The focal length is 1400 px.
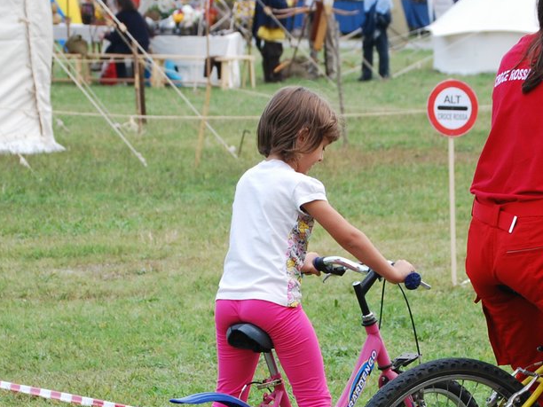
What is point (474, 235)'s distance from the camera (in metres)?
4.46

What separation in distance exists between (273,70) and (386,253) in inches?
591

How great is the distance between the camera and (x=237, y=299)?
188 inches

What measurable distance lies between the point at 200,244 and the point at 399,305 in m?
2.77

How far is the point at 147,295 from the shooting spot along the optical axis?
31.2ft

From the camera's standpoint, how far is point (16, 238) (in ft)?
38.7

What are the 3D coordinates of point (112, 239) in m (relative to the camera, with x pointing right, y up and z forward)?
(-1.32, -0.30, 11.66)

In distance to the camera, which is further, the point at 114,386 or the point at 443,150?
the point at 443,150

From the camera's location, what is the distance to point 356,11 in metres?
31.6

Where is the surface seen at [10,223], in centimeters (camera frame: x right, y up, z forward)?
(-230, -18, 1245)

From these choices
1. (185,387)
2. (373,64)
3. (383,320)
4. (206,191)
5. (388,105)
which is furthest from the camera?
(373,64)

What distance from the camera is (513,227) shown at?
4273 mm

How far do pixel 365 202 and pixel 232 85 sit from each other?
1223 cm

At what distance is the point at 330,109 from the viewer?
4963 mm

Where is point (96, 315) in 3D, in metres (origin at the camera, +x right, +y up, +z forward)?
(-1.11, -0.71, 8.92)

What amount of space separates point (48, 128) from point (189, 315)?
9.06 metres

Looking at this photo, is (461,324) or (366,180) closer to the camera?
(461,324)

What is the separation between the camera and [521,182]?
427 cm

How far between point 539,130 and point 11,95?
13.5m

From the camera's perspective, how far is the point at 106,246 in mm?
11337

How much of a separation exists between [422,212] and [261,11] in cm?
1330

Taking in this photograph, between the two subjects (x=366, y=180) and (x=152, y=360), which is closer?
(x=152, y=360)

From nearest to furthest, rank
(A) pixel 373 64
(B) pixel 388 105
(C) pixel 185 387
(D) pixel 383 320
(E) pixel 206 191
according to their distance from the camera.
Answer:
(C) pixel 185 387
(D) pixel 383 320
(E) pixel 206 191
(B) pixel 388 105
(A) pixel 373 64
